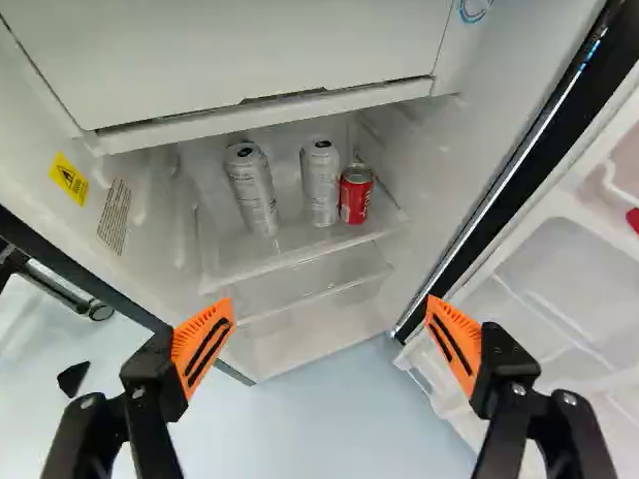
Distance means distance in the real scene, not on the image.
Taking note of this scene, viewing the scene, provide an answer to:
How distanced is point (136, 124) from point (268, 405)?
0.643m

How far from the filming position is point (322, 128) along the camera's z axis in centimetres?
56.9

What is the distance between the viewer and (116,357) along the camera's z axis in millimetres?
684

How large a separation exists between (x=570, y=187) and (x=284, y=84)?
0.253 meters

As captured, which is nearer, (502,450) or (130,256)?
(502,450)

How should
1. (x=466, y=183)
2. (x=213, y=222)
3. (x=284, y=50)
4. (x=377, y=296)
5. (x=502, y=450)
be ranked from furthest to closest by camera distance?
(x=377, y=296) → (x=213, y=222) → (x=466, y=183) → (x=284, y=50) → (x=502, y=450)

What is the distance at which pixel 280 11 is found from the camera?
185 mm

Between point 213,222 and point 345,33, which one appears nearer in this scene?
point 345,33

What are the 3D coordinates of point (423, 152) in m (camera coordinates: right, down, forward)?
(0.165, -0.138, 0.387)

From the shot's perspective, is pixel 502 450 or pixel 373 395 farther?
pixel 373 395

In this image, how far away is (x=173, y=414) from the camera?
11.4 centimetres

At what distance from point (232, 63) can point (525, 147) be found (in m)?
0.295

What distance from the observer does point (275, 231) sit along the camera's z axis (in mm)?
452

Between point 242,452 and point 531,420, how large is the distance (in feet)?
2.196

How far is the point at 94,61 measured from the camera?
0.169m

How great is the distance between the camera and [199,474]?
52.1 cm

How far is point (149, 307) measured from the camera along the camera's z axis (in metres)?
0.255

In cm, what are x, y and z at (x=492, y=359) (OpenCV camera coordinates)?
(8.2, 5.7, 11.0)

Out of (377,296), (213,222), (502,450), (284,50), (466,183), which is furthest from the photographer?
(377,296)

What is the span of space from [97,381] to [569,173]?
3.301 feet

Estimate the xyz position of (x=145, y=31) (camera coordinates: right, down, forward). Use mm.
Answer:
(-114, -136, 167)

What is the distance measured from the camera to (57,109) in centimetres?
18.2

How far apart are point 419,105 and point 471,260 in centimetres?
24.7
